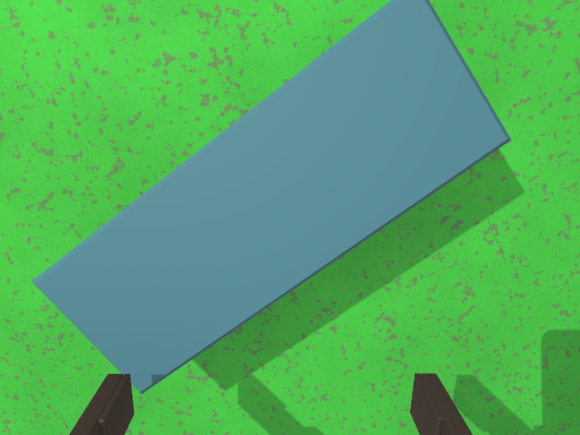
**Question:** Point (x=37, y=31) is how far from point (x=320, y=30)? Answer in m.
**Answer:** 0.095 metres

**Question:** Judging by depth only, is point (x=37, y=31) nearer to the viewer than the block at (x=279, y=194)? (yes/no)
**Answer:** No

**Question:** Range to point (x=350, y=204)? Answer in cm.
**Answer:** 11.3 centimetres

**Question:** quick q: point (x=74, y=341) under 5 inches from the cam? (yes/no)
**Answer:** No

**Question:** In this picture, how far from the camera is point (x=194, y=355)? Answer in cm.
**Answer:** 12.5 centimetres

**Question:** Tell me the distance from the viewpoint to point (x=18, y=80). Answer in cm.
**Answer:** 13.6 centimetres

